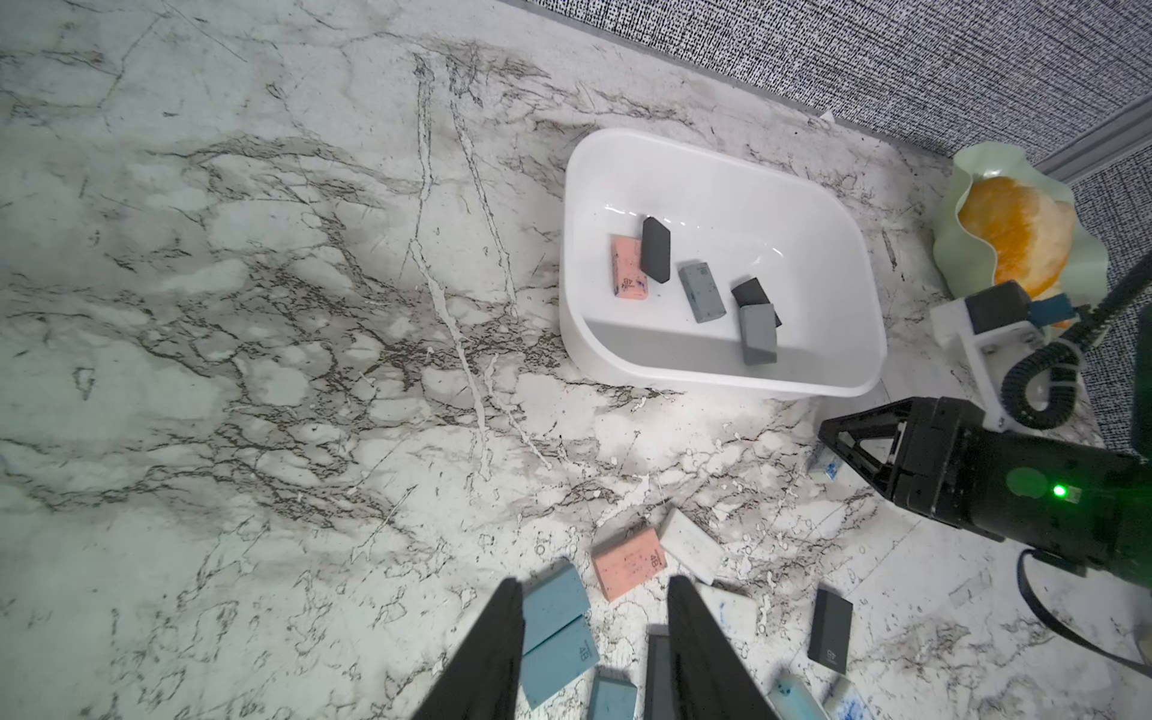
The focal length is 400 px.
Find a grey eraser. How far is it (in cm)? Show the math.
Position in the image: (705, 301)
Edge pixels: (692, 264), (712, 319)
Span in the image = √((712 - 692)² + (319 - 264)²) = 59 px
Actual span ≈ 4.4 cm
Depth = focal length · actual span / span in the image = 400 · 4.4 / 59 = 29.8 cm
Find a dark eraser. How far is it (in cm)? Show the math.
Position in the image: (657, 238)
Edge pixels: (655, 218), (655, 280)
Span in the image = 280 - 218 = 62 px
Actual span ≈ 4.7 cm
Depth = focal length · actual span / span in the image = 400 · 4.7 / 62 = 30.3 cm
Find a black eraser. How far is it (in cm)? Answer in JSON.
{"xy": [834, 608], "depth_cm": 28.1}
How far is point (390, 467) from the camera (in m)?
0.226
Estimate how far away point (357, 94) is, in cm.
27.9
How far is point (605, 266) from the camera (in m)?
0.303
